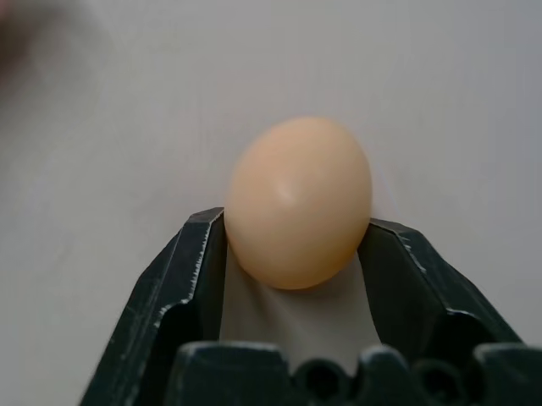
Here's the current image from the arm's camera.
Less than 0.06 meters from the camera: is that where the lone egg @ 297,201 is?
no
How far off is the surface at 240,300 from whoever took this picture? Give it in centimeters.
9.8 centimeters
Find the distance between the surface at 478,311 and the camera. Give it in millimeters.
61 millimeters
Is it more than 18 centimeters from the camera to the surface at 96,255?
no
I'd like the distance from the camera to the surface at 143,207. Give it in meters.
0.104 meters
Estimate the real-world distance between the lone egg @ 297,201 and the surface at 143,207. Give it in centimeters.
5.3 centimeters
